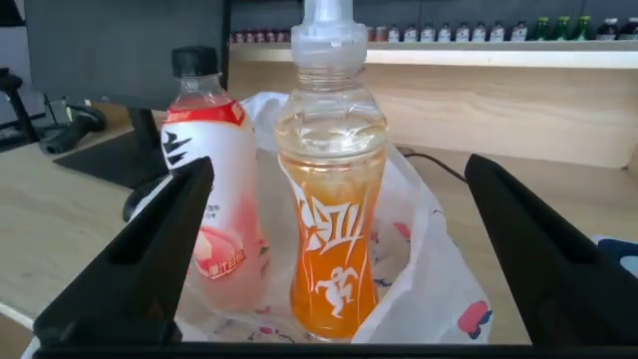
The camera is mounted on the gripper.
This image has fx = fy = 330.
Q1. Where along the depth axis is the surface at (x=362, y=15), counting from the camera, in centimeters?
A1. 192.4 centimetres

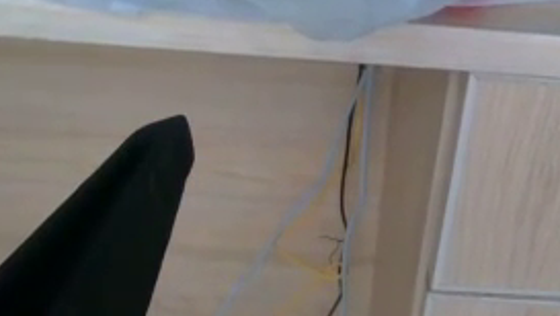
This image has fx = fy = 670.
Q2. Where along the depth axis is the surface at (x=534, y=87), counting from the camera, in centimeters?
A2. 27.7 centimetres

